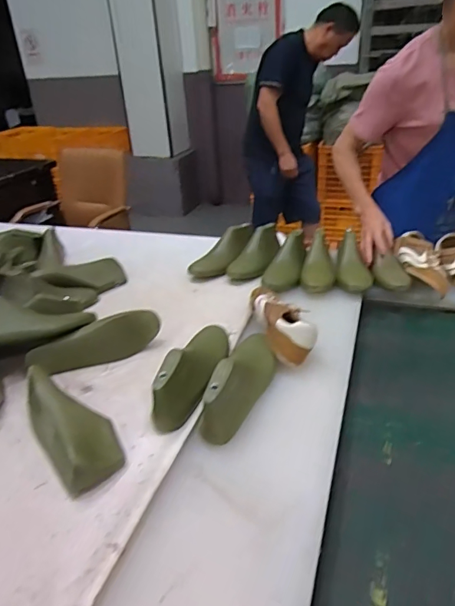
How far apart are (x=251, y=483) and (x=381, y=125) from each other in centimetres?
100.5

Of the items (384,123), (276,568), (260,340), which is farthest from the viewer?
(384,123)

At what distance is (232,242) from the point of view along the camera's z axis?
4.350 ft

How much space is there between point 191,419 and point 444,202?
0.971 metres

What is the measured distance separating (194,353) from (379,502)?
0.374 m

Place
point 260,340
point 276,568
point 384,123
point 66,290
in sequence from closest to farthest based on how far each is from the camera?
point 276,568 < point 260,340 < point 66,290 < point 384,123

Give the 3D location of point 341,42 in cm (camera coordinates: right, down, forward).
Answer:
(55.8, -127.7, 218.3)

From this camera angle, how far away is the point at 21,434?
0.783 m

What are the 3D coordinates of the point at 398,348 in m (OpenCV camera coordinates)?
(0.380, 0.101, 1.002)

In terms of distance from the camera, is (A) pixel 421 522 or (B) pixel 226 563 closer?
(B) pixel 226 563

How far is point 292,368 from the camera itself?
34.18 inches

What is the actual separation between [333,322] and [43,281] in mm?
674

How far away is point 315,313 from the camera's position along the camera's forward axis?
41.55 inches

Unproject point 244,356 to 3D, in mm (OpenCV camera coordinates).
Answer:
(33, 102, 867)

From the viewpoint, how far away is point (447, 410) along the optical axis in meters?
0.837

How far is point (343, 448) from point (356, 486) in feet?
0.247

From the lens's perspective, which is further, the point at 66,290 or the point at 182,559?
the point at 66,290

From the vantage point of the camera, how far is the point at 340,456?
75.0cm

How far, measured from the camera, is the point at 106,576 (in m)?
0.553

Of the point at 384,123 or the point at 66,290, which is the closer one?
the point at 66,290

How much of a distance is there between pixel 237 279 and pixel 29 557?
0.805 m

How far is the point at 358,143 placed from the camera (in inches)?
50.13

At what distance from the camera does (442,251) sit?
3.887 feet
